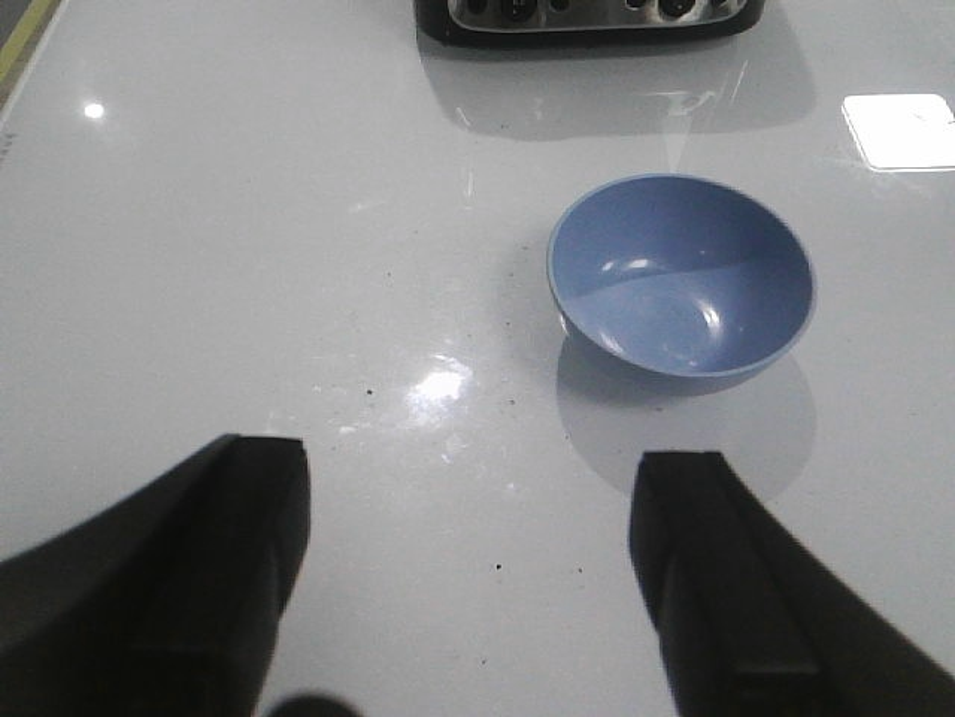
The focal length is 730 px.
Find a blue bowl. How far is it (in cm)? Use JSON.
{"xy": [675, 269], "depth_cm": 43.4}
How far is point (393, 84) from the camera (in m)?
0.556
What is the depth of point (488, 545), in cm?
34.9
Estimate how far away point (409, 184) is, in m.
0.494
